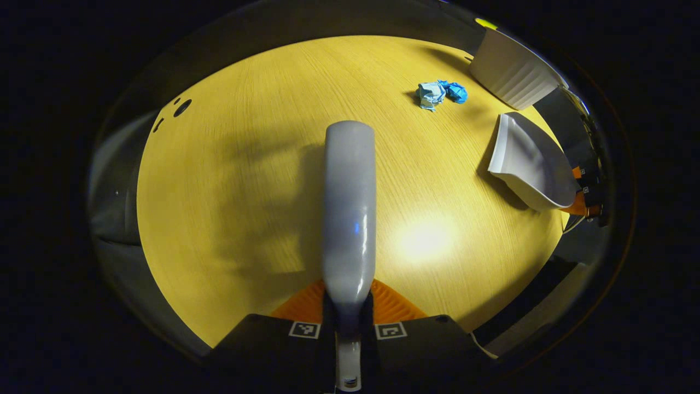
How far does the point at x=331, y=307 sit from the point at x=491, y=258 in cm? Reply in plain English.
The estimated distance from the point at x=331, y=307 to the point at x=491, y=258 is 20.6cm.
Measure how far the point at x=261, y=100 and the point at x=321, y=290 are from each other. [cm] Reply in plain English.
The direct distance between the point at x=261, y=100 and the point at x=321, y=290 works out to 25.8cm.
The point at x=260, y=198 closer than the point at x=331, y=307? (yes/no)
no
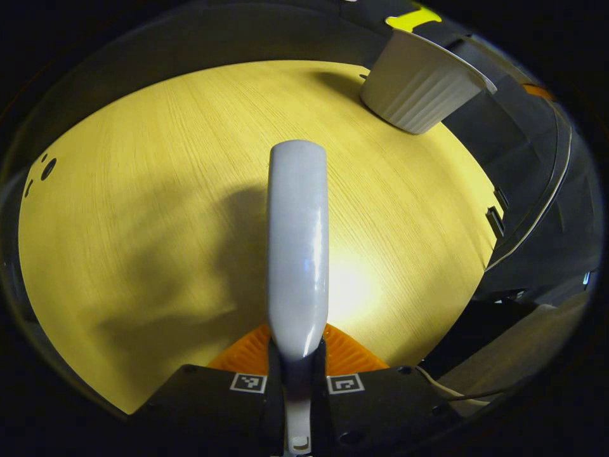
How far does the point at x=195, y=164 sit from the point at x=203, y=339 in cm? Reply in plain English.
The estimated distance from the point at x=195, y=164 to the point at x=203, y=339 is 18.9cm.
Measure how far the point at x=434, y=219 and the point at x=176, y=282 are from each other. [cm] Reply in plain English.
The direct distance between the point at x=434, y=219 and the point at x=176, y=282 works out to 29.2cm.
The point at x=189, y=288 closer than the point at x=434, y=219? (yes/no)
yes
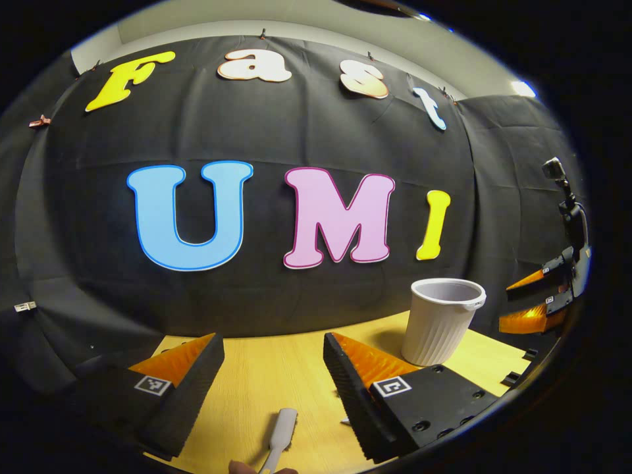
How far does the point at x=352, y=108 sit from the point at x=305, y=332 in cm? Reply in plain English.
The estimated distance from the point at x=352, y=108 to the point at x=305, y=332 is 81.8cm.
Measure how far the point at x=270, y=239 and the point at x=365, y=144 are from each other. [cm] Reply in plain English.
The direct distance between the point at x=270, y=239 and the point at x=365, y=144 works out to 41.5cm.
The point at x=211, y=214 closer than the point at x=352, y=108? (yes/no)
yes
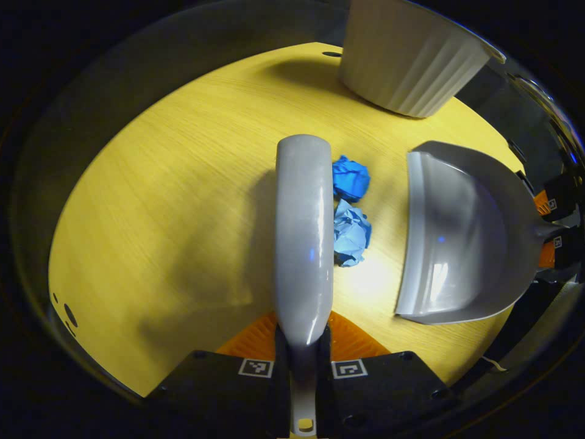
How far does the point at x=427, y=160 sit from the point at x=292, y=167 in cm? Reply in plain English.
The estimated distance from the point at x=427, y=160 to the point at x=292, y=167 is 17.3cm.
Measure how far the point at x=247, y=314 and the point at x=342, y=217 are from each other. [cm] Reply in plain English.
The direct distance between the point at x=247, y=314 and the point at x=342, y=217 works out to 12.0cm.
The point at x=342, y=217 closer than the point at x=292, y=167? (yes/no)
no
